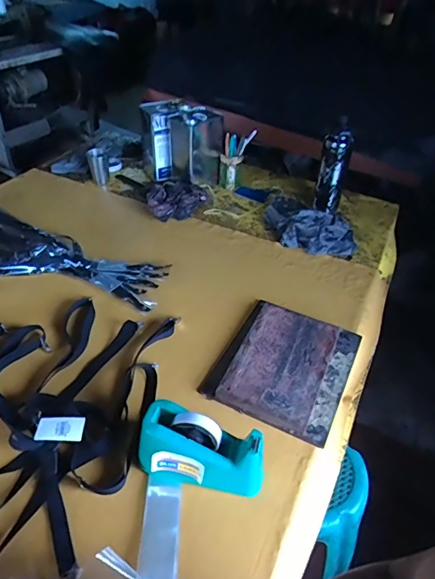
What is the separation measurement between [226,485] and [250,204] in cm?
89.0

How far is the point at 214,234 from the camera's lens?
1.193m

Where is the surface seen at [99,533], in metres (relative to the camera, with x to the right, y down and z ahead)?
(-0.173, 0.358, 0.626)

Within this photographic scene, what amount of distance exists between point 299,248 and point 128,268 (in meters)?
0.455

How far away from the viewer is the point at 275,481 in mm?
707

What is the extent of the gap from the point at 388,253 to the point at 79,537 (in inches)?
39.26

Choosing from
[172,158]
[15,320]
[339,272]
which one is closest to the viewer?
[15,320]

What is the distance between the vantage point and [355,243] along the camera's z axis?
3.946 ft

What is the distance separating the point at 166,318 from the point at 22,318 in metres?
0.321

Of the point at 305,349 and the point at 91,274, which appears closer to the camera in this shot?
the point at 305,349

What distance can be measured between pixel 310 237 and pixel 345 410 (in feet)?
1.651

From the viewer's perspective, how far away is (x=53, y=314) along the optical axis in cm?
95.9

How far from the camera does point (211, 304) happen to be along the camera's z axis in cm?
101.9

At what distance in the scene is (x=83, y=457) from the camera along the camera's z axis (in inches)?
27.35

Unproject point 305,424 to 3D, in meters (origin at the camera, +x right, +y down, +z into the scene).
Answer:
(0.155, 0.238, 0.754)

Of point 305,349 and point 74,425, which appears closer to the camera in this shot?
point 74,425

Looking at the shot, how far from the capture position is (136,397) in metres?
0.800

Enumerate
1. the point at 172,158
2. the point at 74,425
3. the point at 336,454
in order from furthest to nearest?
the point at 172,158 > the point at 336,454 > the point at 74,425

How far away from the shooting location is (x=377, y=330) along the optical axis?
0.975 m

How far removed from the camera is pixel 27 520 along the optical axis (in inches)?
24.97

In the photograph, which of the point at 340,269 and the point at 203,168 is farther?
the point at 203,168

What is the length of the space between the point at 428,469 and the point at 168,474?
1226 mm

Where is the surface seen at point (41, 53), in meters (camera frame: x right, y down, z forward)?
(-0.992, -1.336, 2.412)
